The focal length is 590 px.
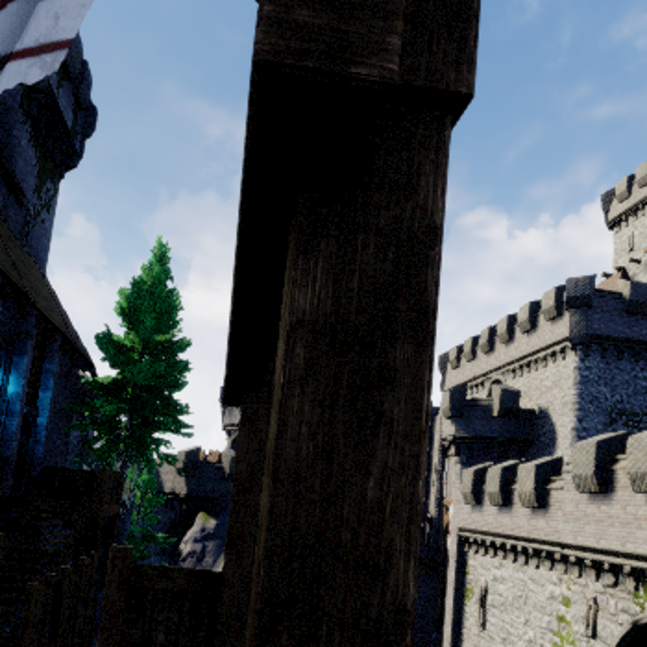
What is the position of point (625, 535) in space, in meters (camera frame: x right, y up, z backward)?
(9.92, -7.19, -20.16)

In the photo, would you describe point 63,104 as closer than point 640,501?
No

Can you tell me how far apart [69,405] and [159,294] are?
19.6ft

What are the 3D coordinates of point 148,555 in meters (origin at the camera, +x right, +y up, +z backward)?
(-6.48, -8.65, -20.27)

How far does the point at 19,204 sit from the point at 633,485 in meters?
24.5

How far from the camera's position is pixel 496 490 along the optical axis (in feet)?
92.8

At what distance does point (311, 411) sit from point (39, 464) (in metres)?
20.9

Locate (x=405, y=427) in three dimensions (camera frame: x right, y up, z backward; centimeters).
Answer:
(18, -24, -132)

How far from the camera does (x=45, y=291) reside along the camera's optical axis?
21.5 m

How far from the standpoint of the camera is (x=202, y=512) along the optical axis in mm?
39085

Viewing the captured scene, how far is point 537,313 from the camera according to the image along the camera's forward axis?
42201mm

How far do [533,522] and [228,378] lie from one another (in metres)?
25.3

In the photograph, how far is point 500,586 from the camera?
28.2 m

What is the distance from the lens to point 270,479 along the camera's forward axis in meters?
1.27

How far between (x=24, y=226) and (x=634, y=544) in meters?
26.4

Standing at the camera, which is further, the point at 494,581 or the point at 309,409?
the point at 494,581

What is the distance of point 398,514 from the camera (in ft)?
4.15

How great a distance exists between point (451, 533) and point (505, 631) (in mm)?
7060

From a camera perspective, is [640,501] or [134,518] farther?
[134,518]

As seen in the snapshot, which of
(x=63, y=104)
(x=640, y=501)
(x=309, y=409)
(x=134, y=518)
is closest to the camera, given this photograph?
(x=309, y=409)

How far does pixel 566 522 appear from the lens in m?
23.4

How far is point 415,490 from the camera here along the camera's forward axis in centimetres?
129

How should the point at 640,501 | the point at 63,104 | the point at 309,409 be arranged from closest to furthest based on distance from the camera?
the point at 309,409, the point at 640,501, the point at 63,104
